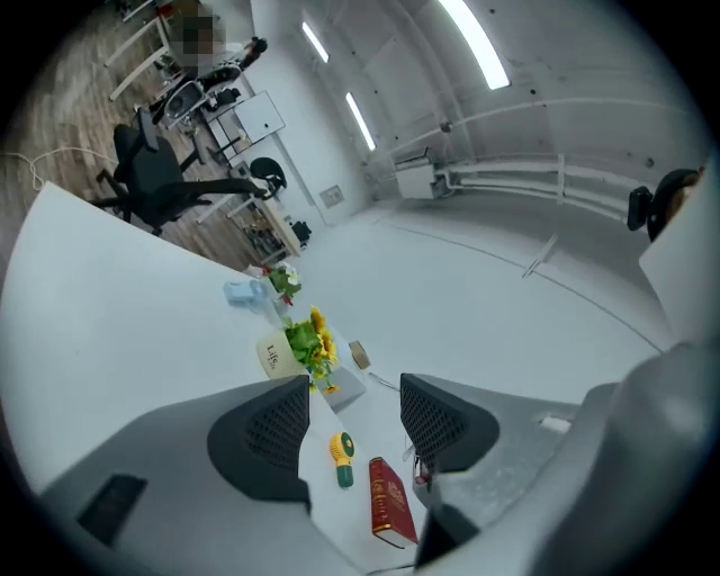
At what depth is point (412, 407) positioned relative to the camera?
80 millimetres

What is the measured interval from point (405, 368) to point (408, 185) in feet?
10.21

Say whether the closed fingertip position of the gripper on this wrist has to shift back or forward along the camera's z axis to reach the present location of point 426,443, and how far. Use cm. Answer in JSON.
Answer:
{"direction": "back", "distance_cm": 4.5}

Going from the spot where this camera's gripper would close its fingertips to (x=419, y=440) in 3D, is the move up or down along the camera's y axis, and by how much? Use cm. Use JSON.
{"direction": "down", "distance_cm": 2.5}

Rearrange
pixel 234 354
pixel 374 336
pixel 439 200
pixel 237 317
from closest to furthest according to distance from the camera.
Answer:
pixel 234 354
pixel 237 317
pixel 374 336
pixel 439 200

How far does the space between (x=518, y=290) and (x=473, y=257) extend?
0.53 m

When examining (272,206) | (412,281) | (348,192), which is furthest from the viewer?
(348,192)

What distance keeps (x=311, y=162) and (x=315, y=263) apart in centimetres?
313.5

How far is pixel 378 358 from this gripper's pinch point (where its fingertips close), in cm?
98.1

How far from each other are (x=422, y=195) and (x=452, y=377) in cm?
289.1

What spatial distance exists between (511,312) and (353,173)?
501.2cm

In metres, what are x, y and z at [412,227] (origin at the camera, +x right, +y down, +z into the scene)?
(0.759, -0.935, 2.317)

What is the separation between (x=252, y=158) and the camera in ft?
10.62

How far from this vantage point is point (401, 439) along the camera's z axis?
62.3 cm

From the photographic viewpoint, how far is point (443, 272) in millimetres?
1345

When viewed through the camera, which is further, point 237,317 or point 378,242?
point 378,242

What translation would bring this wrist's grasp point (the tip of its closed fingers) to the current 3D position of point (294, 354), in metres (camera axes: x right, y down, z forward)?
(-0.153, 0.085, 0.242)

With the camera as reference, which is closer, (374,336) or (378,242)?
(374,336)

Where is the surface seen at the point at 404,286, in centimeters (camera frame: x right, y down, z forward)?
(38.5, -5.2, 143.8)

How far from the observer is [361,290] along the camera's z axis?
65.33 inches

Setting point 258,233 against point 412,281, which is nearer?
point 412,281

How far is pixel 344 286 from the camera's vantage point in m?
1.86

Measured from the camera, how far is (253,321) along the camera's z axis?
0.41 metres

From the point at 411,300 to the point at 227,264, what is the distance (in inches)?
80.03

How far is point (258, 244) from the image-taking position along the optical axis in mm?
2952

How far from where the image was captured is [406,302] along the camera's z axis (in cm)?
128.5

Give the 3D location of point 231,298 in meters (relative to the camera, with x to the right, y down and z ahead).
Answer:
(-0.297, 0.014, 0.341)
